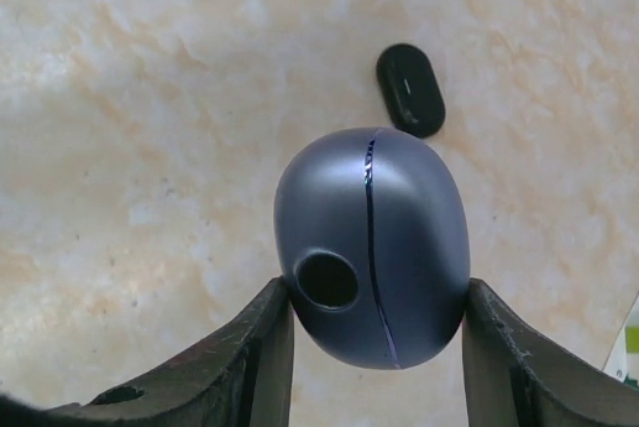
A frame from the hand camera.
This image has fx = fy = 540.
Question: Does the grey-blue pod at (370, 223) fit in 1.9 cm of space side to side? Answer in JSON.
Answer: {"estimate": false}

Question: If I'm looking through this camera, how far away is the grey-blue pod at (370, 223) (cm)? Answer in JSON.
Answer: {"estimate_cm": 11.8}

